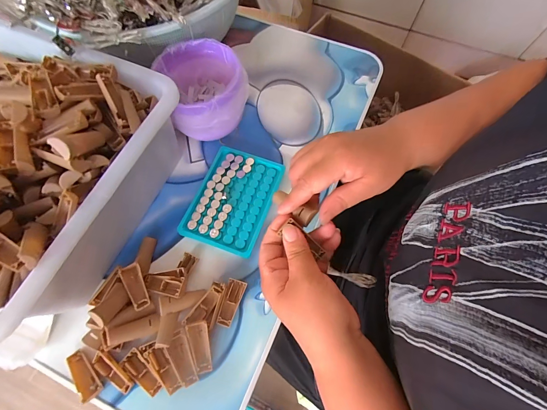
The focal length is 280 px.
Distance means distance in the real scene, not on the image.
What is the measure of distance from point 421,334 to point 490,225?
0.301 feet

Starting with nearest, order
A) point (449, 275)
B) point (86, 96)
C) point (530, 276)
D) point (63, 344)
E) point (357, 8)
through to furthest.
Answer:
point (530, 276) → point (449, 275) → point (86, 96) → point (63, 344) → point (357, 8)

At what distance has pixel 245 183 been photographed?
1.204ft

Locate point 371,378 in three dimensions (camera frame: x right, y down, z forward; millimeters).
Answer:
(72, 127, 204)

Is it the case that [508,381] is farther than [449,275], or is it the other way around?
[449,275]

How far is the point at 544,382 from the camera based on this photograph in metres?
0.135

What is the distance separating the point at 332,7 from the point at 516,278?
1.211 metres

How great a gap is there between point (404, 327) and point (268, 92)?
0.366 m

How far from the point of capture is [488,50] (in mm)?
1029

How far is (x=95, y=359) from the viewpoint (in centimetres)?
29.4

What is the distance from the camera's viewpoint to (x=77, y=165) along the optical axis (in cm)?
24.4

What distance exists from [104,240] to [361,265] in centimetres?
32.1

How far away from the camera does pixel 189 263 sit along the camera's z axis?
32.5 centimetres

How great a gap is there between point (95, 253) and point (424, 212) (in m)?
0.359

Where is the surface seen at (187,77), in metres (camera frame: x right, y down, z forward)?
(-0.122, -0.182, 0.398)

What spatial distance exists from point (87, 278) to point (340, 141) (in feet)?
1.032

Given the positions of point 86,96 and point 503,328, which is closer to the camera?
point 503,328

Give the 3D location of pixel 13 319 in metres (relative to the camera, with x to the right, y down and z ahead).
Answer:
(-0.199, 0.087, 0.213)

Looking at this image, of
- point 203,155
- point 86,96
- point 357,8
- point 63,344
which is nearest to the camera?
point 86,96

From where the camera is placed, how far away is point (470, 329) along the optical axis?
17.3 centimetres

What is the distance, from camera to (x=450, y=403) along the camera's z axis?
170 mm

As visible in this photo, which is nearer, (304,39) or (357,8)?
(304,39)

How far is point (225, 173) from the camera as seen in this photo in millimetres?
367
